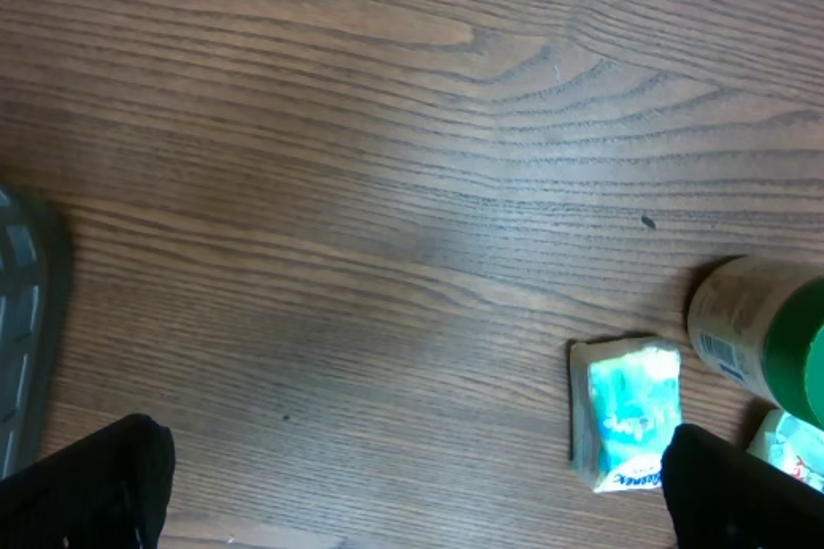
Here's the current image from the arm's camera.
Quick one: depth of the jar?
7.8 inches
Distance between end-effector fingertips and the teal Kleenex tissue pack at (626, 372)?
7.4 inches
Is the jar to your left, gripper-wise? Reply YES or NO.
NO
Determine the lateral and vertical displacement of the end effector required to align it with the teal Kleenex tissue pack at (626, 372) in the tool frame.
right by 4.1 inches; down by 3.4 inches
